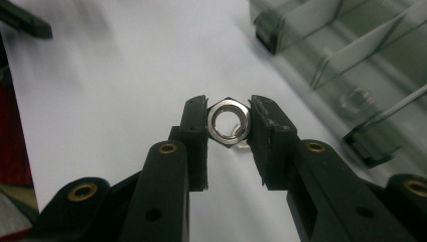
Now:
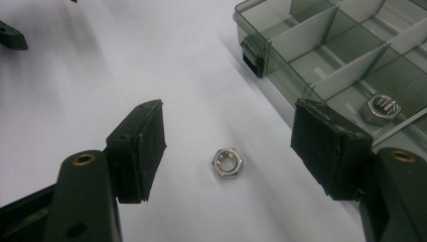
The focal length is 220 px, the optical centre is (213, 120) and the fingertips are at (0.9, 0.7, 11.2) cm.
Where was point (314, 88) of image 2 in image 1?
[328, 62]
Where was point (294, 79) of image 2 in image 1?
[307, 54]
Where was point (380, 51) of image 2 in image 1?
[393, 24]
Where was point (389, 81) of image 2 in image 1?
[402, 54]
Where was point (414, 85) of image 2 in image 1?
out of view
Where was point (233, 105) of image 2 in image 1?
[247, 82]
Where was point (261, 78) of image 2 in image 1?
[274, 54]
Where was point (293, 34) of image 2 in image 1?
[307, 10]
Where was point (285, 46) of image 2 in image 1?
[299, 22]
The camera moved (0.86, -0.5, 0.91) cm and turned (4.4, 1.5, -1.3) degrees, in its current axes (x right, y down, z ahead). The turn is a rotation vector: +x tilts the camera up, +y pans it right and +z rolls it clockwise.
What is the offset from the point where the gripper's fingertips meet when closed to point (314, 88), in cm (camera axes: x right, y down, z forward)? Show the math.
Same point in image 1: (328, 62)
Lens distortion: small
Without the rotation = (328, 62) rotated by (-4.4, -1.5, 1.3) degrees = (320, 83)
Shift in x = 320 - 314 = 6 px, too small to triangulate
Depth ~ 14.6 cm
Right of the camera = (x - centre x) * depth / focal length = (314 - 213) * 14.6 / 220 = 6.7 cm
Down from the camera = (y - centre y) * depth / focal length = (88 - 120) * 14.6 / 220 = -2.1 cm
From the fingertips = (right, down, depth) - fingertips = (6.7, -2.1, 14.6) - (0.9, 0.7, 11.2) = (5.8, -2.8, 3.4) cm
Is that point where the fingertips would close? no
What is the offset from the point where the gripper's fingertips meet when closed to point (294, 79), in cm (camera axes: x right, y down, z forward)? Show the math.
Same point in image 1: (307, 54)
Lens distortion: small
Without the rotation = (307, 54) rotated by (-4.4, -1.5, 1.3) degrees = (300, 75)
Shift in x = 300 - 294 = 6 px, too small to triangulate
Depth ~ 15.2 cm
Right of the camera = (x - centre x) * depth / focal length = (294 - 213) * 15.2 / 220 = 5.6 cm
Down from the camera = (y - centre y) * depth / focal length = (79 - 120) * 15.2 / 220 = -2.8 cm
From the fingertips = (right, down, depth) - fingertips = (5.6, -2.8, 15.2) - (0.9, 0.7, 11.2) = (4.7, -3.5, 4.0) cm
Is that point where the fingertips would close? no
